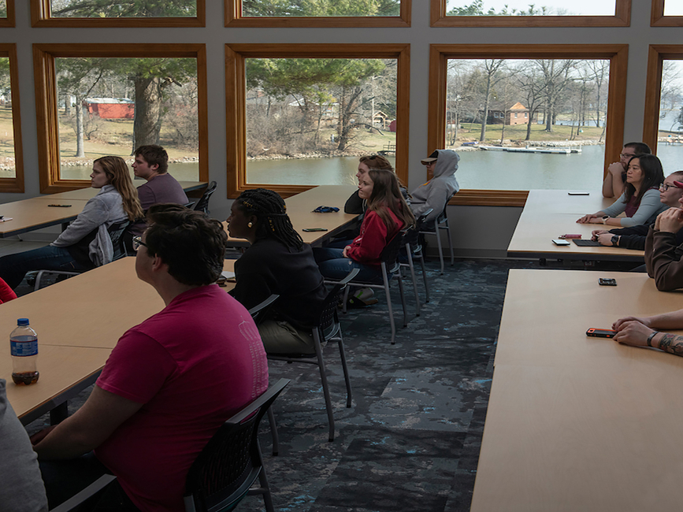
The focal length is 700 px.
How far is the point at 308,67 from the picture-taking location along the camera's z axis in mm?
7745

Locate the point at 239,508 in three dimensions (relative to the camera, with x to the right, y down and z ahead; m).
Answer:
(-0.37, 0.91, 2.56)

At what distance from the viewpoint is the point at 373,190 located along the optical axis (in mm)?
4741

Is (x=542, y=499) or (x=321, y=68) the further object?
(x=321, y=68)

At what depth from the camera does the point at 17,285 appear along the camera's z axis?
193 inches

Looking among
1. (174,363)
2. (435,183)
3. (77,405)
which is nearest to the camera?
(174,363)

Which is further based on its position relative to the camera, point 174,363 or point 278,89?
point 278,89

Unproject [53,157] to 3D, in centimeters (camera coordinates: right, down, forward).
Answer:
(-332, -113, 829)

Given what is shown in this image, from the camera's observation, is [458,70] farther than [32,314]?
Yes

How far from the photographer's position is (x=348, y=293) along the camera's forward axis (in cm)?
546

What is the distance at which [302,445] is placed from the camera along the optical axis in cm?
311

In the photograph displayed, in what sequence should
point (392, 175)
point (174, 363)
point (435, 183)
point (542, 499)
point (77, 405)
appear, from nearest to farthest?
point (542, 499)
point (174, 363)
point (77, 405)
point (392, 175)
point (435, 183)

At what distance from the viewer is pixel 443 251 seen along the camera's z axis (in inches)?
304

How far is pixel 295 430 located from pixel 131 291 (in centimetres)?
97

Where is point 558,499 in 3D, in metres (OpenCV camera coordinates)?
(0.42, 0.47, 1.35)

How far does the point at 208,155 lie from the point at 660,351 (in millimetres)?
6395

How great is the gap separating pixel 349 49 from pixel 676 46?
3301 mm

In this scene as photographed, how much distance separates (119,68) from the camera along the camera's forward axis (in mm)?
8063

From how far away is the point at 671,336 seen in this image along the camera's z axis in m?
2.20

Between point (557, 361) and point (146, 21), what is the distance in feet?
22.5

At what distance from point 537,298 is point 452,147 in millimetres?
4943

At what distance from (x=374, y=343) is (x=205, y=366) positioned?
9.63ft

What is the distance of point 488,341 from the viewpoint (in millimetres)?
4595
